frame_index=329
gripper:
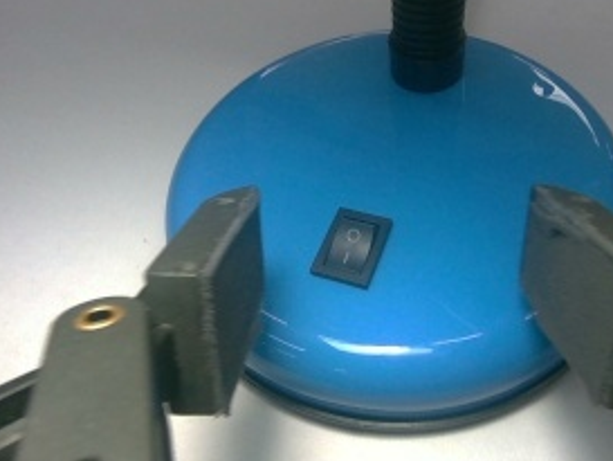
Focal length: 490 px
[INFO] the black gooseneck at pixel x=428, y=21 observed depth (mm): 138
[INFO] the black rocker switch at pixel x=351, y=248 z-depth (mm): 124
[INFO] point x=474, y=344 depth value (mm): 108
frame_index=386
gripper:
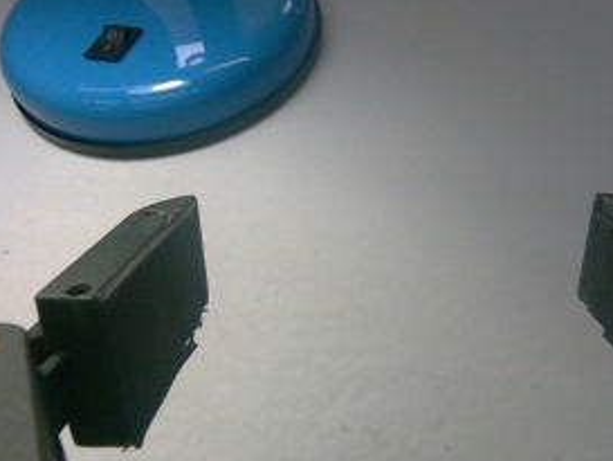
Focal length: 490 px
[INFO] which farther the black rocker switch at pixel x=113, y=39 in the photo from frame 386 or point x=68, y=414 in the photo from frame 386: black rocker switch at pixel x=113, y=39 in the photo from frame 386
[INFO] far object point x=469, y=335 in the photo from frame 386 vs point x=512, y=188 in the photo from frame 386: point x=512, y=188 in the photo from frame 386
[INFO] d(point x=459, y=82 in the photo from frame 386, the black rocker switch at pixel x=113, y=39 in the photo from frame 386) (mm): 143
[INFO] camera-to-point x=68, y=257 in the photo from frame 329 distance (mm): 169
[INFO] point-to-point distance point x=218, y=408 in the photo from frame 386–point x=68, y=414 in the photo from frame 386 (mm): 75
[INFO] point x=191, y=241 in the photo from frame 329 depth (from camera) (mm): 81
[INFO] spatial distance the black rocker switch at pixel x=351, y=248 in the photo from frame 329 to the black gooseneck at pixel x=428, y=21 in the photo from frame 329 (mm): 71
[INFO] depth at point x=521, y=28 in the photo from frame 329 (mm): 207
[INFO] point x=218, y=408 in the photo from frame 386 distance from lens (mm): 142
